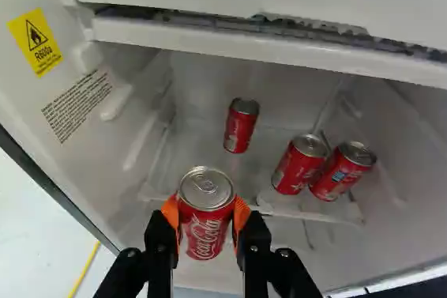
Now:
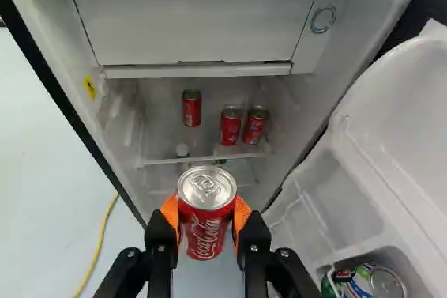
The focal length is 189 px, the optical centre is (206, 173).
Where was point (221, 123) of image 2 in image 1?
[285, 159]
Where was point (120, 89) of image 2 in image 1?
[134, 74]
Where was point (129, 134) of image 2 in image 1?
[135, 150]
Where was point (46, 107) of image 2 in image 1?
hidden
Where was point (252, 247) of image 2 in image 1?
on the gripper
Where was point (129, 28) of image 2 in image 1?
out of view
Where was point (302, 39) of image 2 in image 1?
out of view
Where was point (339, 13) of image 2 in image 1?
out of view
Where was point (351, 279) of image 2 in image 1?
out of view
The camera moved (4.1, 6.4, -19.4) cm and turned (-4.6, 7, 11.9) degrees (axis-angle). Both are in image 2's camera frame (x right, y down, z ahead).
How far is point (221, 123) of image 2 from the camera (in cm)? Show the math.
In image 1: (285, 159)
Lens distortion: small
Without the rotation = (285, 159) rotated by (4.6, -7, -11.9) degrees = (254, 131)
Disparity in x = 254 − 221 = 33 px
Pixels from centre = 254 − 206 = 48 px
Depth = (focal length × move right − pixels from centre × move ahead) ÷ disparity = (189 × 4.1 − 48 × (-19.4)) ÷ 33 = (774.9 − (-931.2)) ÷ 33 = 1706.1 ÷ 33 = 51.7 cm
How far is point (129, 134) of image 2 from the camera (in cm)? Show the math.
In image 1: (135, 150)
Lens distortion: small
Without the rotation = (135, 150) rotated by (4.6, -7, -11.9) degrees = (101, 151)
Disparity in x = 101 − 129 = -28 px
Pixels from centre = 101 − 206 = -105 px
Depth = (focal length × move right − pixels from centre × move ahead) ÷ disparity = (189 × 4.1 − (-105) × (-19.4)) ÷ (-28) = (774.9 − 2037) ÷ (-28) = -1262.1 ÷ (-28) = 45.1 cm
